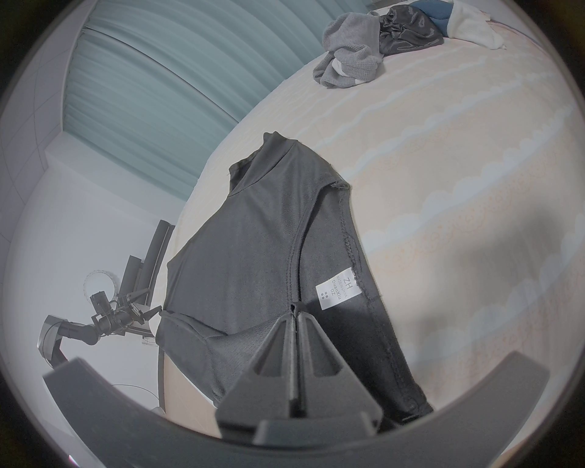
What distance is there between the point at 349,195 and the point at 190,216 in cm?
69.3

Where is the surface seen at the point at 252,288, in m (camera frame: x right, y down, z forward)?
(-0.043, 0.058, 0.161)

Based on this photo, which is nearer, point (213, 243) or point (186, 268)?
point (213, 243)

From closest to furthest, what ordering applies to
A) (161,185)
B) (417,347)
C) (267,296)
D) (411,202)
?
(417,347), (411,202), (267,296), (161,185)

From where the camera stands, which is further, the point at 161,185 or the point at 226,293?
the point at 161,185

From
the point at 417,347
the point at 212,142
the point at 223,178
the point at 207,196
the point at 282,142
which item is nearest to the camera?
the point at 417,347

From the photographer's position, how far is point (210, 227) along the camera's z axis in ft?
1.07

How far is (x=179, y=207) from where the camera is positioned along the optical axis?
218.9 centimetres

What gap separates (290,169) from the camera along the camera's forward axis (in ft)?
0.68

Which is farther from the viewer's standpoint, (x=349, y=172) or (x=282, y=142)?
(x=282, y=142)

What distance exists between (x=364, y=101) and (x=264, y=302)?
0.942 feet

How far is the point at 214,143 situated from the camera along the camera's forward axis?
1.46m

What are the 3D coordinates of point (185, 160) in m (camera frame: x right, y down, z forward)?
(-1.332, -0.926, 1.628)

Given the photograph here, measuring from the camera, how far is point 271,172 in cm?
23.9

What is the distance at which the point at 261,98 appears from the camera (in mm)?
1081

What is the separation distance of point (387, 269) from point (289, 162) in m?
0.19

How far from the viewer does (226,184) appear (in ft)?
1.31

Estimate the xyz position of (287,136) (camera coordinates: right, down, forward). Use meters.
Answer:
(-0.009, -0.188, 0.273)

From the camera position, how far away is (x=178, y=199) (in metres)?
2.20

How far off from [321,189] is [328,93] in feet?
0.89

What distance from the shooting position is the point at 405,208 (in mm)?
98

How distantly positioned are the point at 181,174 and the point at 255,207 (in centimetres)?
230.5

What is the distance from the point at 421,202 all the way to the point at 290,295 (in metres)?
0.12
